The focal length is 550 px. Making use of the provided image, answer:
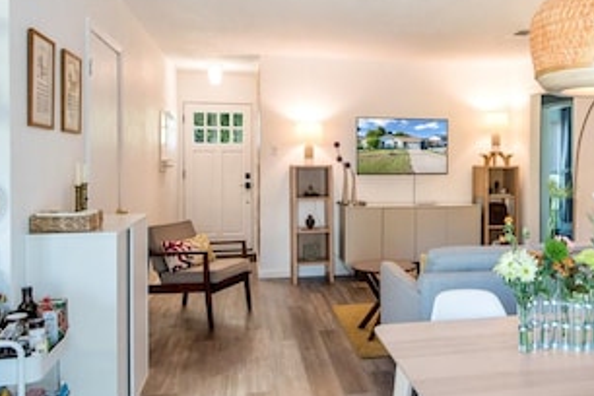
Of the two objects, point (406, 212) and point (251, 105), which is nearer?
point (406, 212)

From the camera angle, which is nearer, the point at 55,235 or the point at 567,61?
the point at 567,61

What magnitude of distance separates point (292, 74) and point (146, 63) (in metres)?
1.52

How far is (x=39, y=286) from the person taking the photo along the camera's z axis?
8.15ft

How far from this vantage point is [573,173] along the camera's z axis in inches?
198

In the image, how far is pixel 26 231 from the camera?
7.95 feet

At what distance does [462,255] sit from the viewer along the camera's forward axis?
2906 mm

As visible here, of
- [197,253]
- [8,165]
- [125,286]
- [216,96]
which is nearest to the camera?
[8,165]

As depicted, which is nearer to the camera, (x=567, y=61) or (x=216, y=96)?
(x=567, y=61)

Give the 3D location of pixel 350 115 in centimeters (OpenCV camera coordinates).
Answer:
(62, -92, 602)

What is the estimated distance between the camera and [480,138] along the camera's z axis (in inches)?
242

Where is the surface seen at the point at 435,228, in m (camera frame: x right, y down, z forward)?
(1.50, 0.32, 5.72)

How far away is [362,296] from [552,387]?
3850 millimetres

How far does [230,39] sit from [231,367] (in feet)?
9.91

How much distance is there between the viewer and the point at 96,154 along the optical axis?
3.47 metres

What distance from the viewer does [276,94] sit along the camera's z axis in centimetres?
594

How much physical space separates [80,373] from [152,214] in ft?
9.85

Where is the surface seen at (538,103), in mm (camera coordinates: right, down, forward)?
(2661, -1036, 5625)

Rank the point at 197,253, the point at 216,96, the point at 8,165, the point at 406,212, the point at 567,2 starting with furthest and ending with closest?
the point at 216,96 → the point at 406,212 → the point at 197,253 → the point at 8,165 → the point at 567,2

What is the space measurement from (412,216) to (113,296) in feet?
12.3

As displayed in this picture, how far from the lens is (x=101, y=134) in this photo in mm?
3602

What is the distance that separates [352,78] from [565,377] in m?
4.89

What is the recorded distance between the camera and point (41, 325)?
214cm
